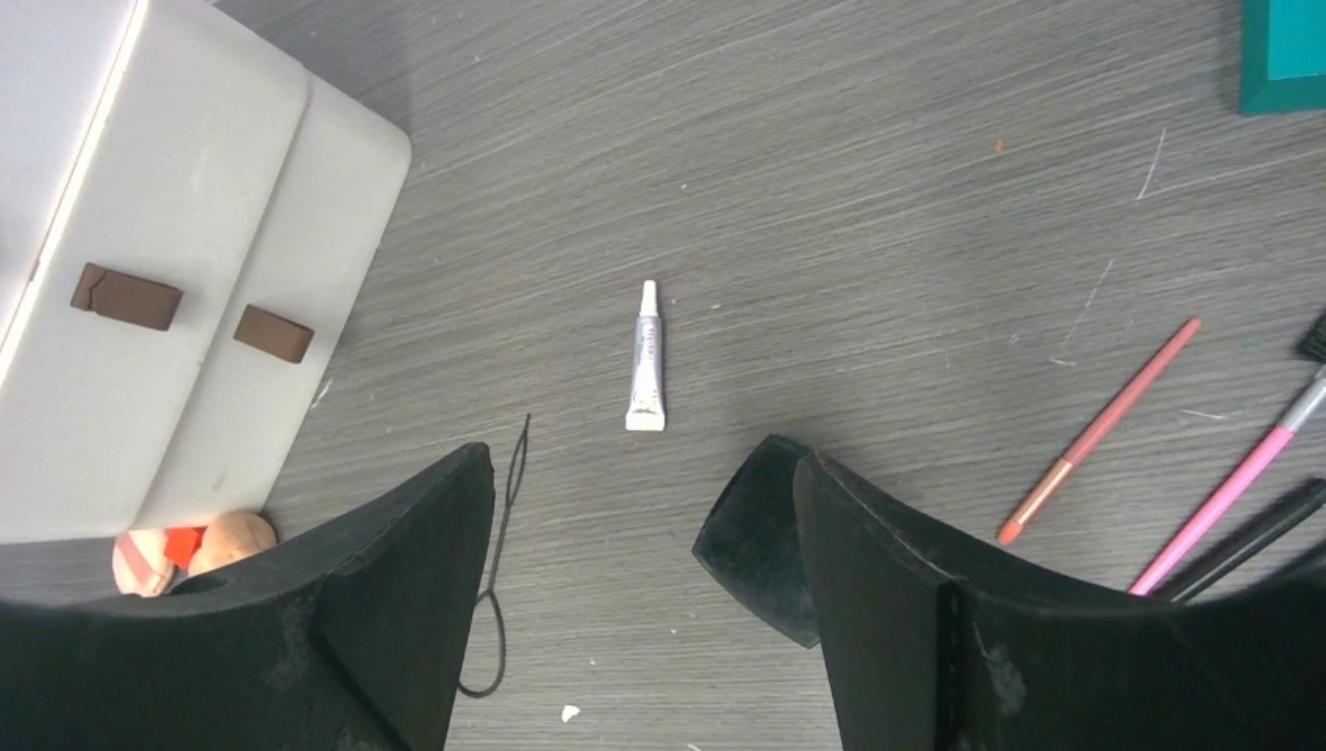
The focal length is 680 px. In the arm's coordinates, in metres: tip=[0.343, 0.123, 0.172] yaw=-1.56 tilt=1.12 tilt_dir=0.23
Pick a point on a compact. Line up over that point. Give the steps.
Compact: pixel (751, 540)
Spot straight below the gripper: (800, 491)
Error right in the image ≈ -0.017 m
Error up in the image ≈ -0.021 m
Image right, in the arm's axes = (cos(yaw), sin(yaw)) = (cos(-1.56), sin(-1.56)) = (0.011, -1.000)
Image up, in the arm's axes = (-sin(yaw), cos(yaw)) = (1.000, 0.011)
Move = error right · image right + error up · image up = -0.017 · (0.011, -1.000) + (-0.021) · (1.000, 0.011) = (-0.021, 0.017) m
Target = tip + move = (0.343, 0.123) + (-0.021, 0.017) = (0.322, 0.140) m
Length of the move = √((-0.021)² + 0.017²) = 0.027 m
Lined up already (within 0.02 m)? 0.027 ≥ 0.02, so no
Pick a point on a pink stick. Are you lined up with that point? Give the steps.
Pink stick: pixel (1236, 482)
Spot straight below the gripper: (800, 491)
Error right in the image ≈ 0.149 m
Error up in the image ≈ -0.001 m
Image right, in the arm's axes = (cos(yaw), sin(yaw)) = (cos(-1.56), sin(-1.56)) = (0.011, -1.000)
Image up, in the arm's axes = (-sin(yaw), cos(yaw)) = (1.000, 0.011)
Move = error right · image right + error up · image up = 0.149 · (0.011, -1.000) + (-0.001) · (1.000, 0.011) = (0.001, -0.149) m
Target = tip + move = (0.343, 0.123) + (0.001, -0.149) = (0.344, -0.026) m
Length of the move = √(0.001² + (-0.149)²) = 0.149 m
Lined up (within 0.02 m)? 0.149 ≥ 0.02, so no
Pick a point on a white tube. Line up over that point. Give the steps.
White tube: pixel (645, 357)
Spot straight below the gripper: (800, 491)
Error right in the image ≈ -0.068 m
Error up in the image ≈ 0.064 m
Image right, in the arm's axes = (cos(yaw), sin(yaw)) = (cos(-1.56), sin(-1.56)) = (0.011, -1.000)
Image up, in the arm's axes = (-sin(yaw), cos(yaw)) = (1.000, 0.011)
Move = error right · image right + error up · image up = -0.068 · (0.011, -1.000) + 0.064 · (1.000, 0.011) = (0.063, 0.069) m
Target = tip + move = (0.343, 0.123) + (0.063, 0.069) = (0.406, 0.192) m
Length of the move = √(0.063² + 0.069²) = 0.093 m
Lined up already (within 0.02 m)? 0.093 ≥ 0.02, so no
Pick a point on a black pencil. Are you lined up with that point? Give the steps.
Black pencil: pixel (1250, 540)
Spot straight below the gripper: (800, 491)
Error right in the image ≈ 0.150 m
Error up in the image ≈ -0.020 m
Image right, in the arm's axes = (cos(yaw), sin(yaw)) = (cos(-1.56), sin(-1.56)) = (0.011, -1.000)
Image up, in the arm's axes = (-sin(yaw), cos(yaw)) = (1.000, 0.011)
Move = error right · image right + error up · image up = 0.150 · (0.011, -1.000) + (-0.020) · (1.000, 0.011) = (-0.018, -0.150) m
Target = tip + move = (0.343, 0.123) + (-0.018, -0.150) = (0.325, -0.027) m
Length of the move = √((-0.018)² + (-0.150)²) = 0.151 m
Lined up (within 0.02 m)? 0.151 ≥ 0.02, so no
